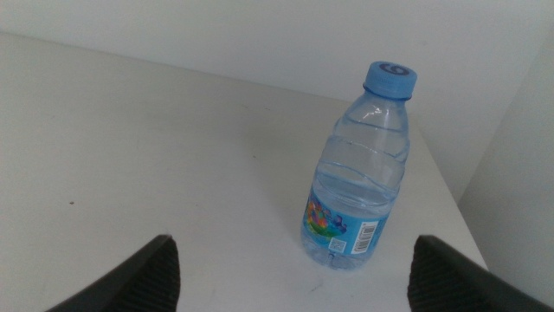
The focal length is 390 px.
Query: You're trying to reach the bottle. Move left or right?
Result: right
